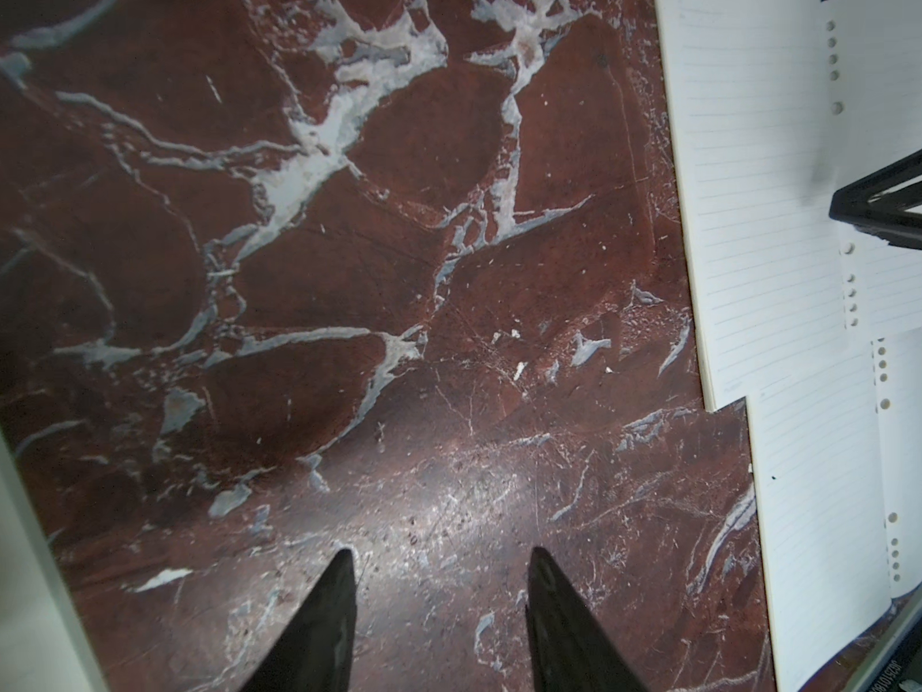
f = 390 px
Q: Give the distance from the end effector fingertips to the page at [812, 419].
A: 0.295 m.
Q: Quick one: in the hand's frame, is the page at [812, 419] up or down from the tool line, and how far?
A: 0.069 m down.
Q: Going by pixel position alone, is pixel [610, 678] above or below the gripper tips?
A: Below.
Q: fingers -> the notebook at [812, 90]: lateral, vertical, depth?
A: 0.238 m right; 0.112 m up; 0.225 m forward.
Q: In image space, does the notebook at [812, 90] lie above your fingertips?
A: Yes.
